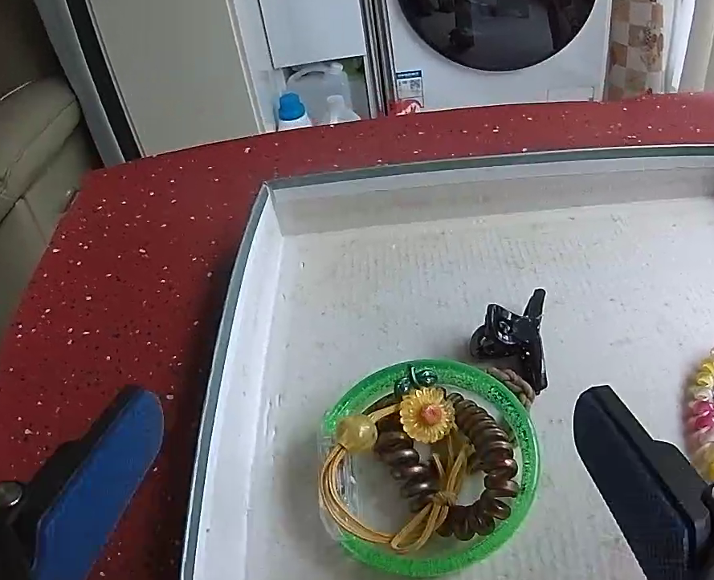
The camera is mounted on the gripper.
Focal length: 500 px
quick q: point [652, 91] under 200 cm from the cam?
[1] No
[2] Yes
2
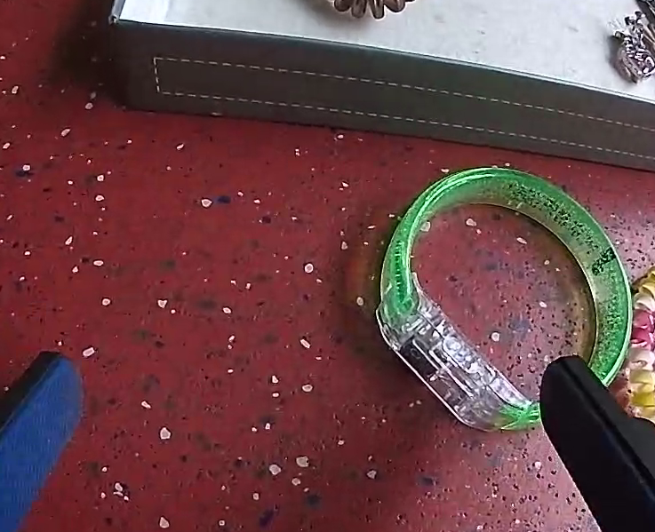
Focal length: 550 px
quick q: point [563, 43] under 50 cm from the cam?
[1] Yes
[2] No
1
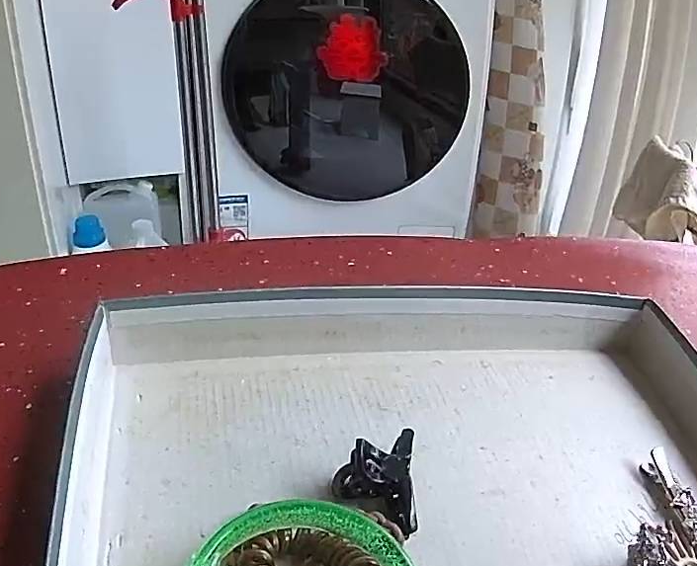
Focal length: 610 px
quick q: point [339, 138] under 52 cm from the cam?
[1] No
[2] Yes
1
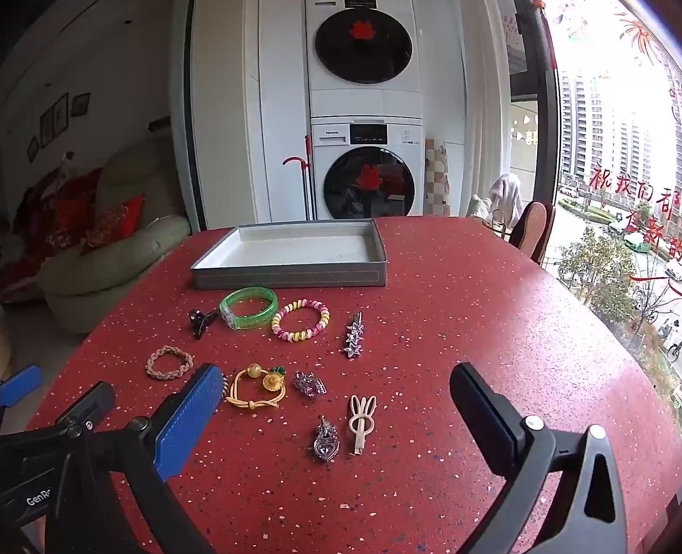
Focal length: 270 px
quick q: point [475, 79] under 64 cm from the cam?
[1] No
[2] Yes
1
